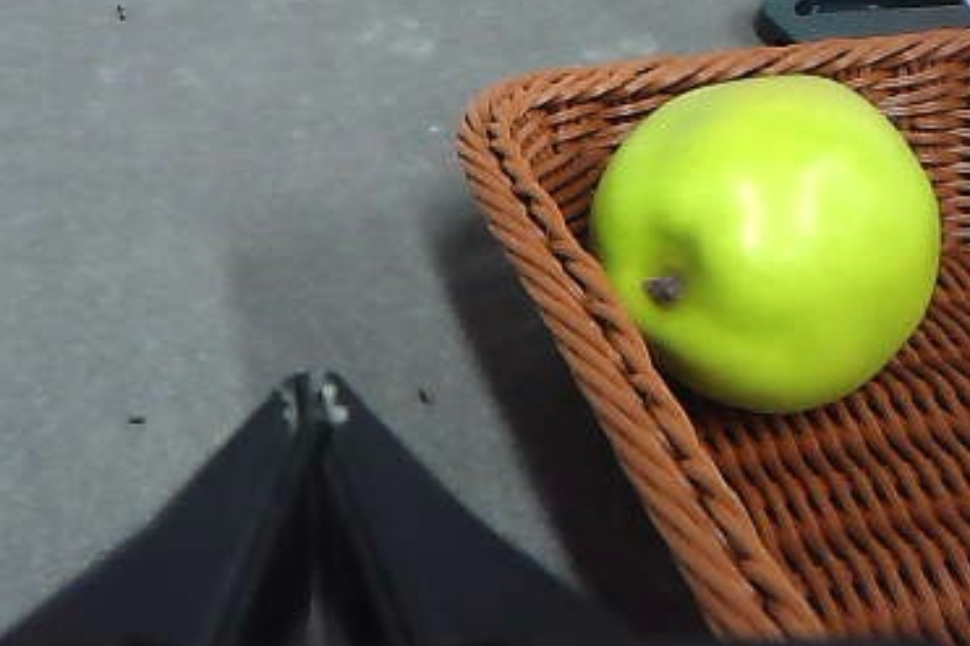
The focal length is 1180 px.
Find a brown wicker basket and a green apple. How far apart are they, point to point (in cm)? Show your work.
Brown wicker basket: at (947, 506), depth ≈ 25.4 cm
Green apple: at (767, 210), depth ≈ 24.1 cm
Offset in the image plane ≈ 7.6 cm
Depth offset = 25.4 - 24.1 = 1.3 cm
Straight-line distance = √(offset in the image plane² + depth offset²) = √(7.6² + 1.3²) = 7.7 cm
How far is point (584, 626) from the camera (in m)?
0.08
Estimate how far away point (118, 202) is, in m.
0.38
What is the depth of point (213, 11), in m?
0.50
